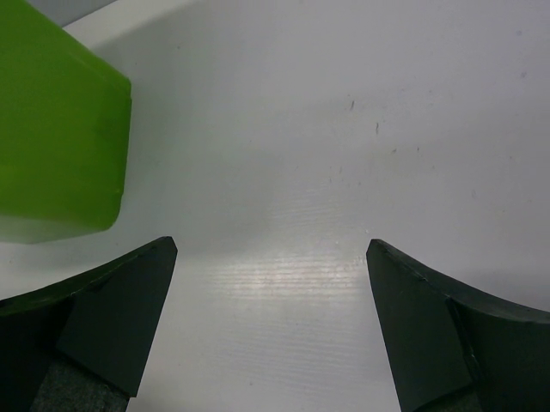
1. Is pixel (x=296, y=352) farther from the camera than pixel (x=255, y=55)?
Nope.
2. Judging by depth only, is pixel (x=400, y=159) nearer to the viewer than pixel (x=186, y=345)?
Yep.
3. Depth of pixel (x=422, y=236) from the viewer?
27.7cm.
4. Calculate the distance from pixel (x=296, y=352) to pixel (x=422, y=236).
14.9cm.
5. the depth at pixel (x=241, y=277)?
34.0cm.
